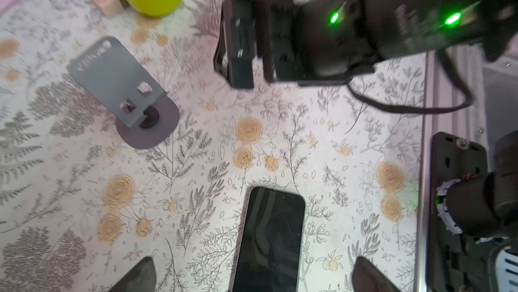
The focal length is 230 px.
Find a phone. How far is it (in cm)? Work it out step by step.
Position in the image: (264, 291)
Edges: (237, 258), (298, 264)
Span in pixels = √((298 - 237)² + (264 - 258)²) = 61 px
True span ≈ 7.0 cm
Distance from the camera = focal length · true span / span in pixels = 230 · 7.0 / 61 = 26.4 cm
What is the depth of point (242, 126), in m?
0.33
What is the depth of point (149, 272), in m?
0.09
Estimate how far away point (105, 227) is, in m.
0.27
